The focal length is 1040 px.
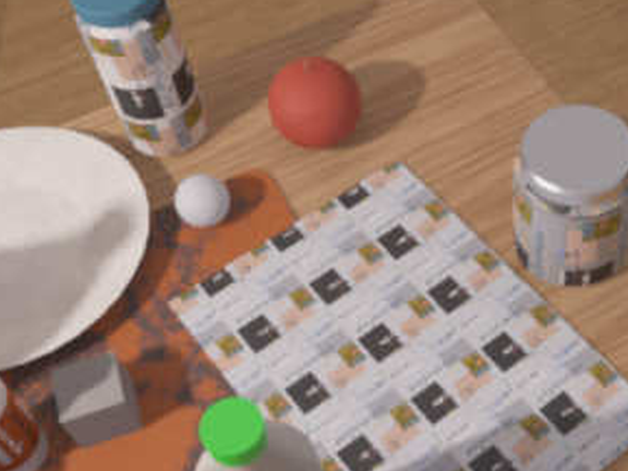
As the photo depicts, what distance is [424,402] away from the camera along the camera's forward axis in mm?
698

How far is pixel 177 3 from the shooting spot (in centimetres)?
238.7

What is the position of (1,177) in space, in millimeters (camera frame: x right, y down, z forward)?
(-245, -45, 869)

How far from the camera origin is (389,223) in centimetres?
79.3

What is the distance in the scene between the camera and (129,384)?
731mm

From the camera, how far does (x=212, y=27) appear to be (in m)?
2.33

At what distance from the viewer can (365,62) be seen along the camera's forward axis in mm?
903

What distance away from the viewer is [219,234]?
81.2cm

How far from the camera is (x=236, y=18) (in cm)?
233.1
